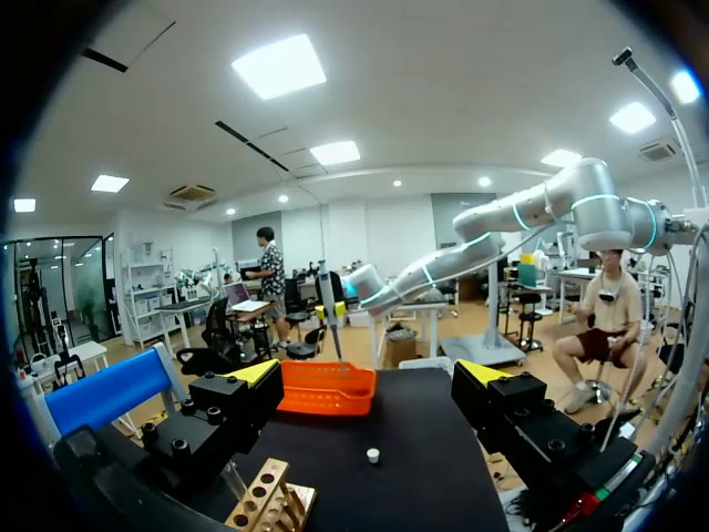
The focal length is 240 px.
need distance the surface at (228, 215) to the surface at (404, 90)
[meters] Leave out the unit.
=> 5.03
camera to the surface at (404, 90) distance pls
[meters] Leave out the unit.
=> 1.62
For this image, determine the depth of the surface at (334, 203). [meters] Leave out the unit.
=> 5.10
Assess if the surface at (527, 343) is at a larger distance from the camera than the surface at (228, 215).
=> No
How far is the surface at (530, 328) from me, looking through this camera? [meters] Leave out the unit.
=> 2.22
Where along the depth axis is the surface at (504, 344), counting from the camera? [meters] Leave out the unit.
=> 2.16
